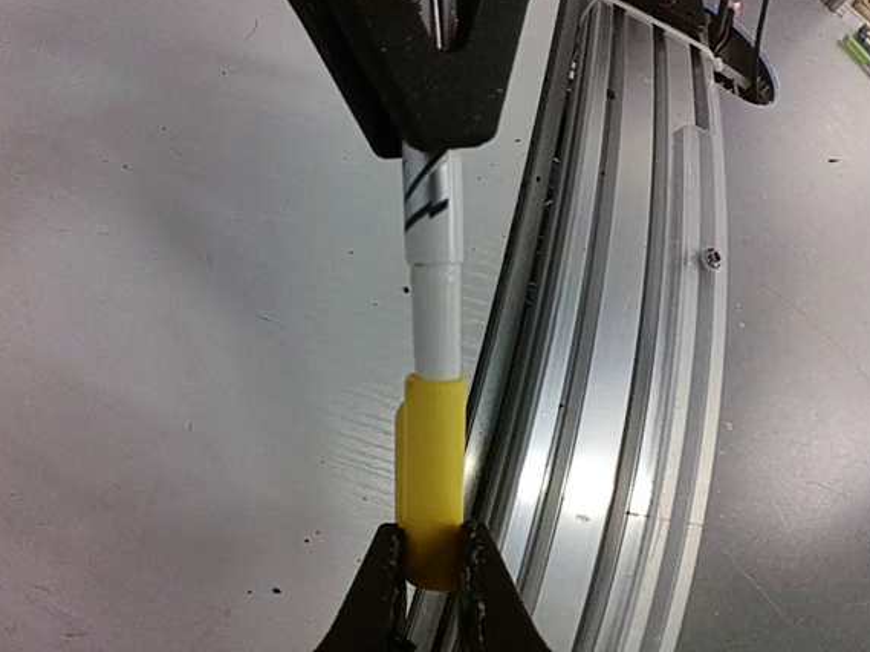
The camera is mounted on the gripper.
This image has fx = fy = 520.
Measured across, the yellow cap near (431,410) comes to 1.2 cm.
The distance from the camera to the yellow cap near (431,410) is 8.6 cm.
